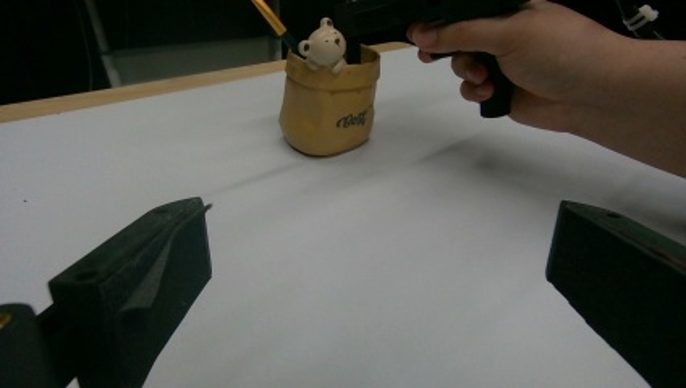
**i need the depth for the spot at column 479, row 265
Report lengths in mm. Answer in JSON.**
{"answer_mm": 218}

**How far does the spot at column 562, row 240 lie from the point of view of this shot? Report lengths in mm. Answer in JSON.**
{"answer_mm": 85}

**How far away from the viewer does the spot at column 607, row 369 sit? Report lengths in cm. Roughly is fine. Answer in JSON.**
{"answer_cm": 17}

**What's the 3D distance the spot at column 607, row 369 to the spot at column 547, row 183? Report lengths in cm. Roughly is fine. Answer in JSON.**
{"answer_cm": 17}

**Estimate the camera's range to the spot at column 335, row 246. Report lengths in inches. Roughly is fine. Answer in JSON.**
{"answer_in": 9}

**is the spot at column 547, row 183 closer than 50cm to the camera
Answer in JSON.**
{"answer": true}

